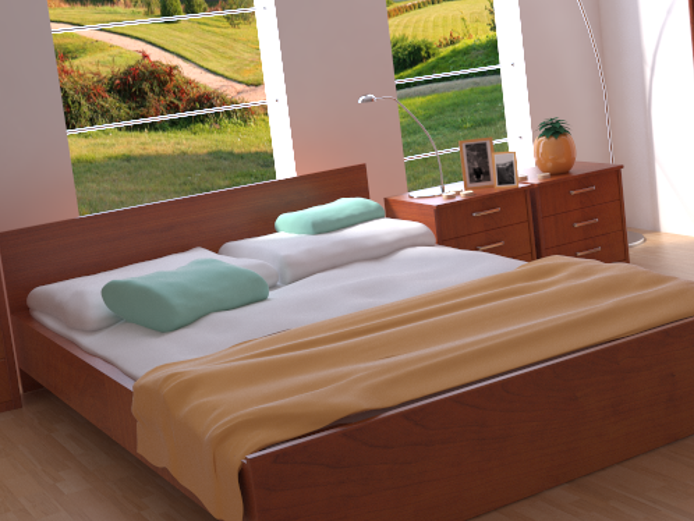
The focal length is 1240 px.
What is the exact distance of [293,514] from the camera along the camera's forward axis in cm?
262

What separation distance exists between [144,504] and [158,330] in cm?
61

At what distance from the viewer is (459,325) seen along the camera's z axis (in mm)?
3204

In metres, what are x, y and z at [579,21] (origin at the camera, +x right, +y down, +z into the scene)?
(1.07, -1.10, 5.59)

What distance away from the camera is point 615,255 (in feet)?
16.2

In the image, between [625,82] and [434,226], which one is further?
[625,82]

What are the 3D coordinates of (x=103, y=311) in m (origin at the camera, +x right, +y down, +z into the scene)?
(-0.73, 0.15, 3.79)

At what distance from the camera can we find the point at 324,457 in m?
2.64

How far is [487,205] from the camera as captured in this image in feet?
15.2

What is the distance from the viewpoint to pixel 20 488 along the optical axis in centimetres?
343

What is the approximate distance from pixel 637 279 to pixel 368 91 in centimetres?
199

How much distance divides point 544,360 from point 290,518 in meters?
0.74

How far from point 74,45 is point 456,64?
87.3 inches

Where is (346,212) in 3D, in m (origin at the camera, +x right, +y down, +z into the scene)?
(0.00, -0.17, 4.46)

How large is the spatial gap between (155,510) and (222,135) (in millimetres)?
4096

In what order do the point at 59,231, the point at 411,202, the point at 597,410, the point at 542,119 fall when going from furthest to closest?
1. the point at 542,119
2. the point at 411,202
3. the point at 59,231
4. the point at 597,410

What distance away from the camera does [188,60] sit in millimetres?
6885

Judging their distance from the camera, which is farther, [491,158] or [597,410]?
[491,158]

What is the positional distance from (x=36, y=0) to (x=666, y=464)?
2.76m

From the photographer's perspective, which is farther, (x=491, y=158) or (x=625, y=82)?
(x=625, y=82)

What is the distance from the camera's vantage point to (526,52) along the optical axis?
5472 millimetres

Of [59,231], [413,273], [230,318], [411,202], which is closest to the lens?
[230,318]

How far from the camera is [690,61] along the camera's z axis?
17.1ft
